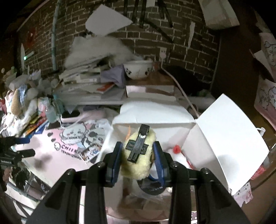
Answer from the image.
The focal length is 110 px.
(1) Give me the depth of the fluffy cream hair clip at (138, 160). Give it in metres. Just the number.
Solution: 0.100
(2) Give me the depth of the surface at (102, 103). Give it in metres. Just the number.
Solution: 0.357
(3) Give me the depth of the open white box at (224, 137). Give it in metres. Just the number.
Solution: 0.109
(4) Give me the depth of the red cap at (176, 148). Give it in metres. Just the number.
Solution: 0.182
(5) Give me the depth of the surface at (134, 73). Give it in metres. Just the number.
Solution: 0.339
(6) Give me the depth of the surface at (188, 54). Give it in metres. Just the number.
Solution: 0.499
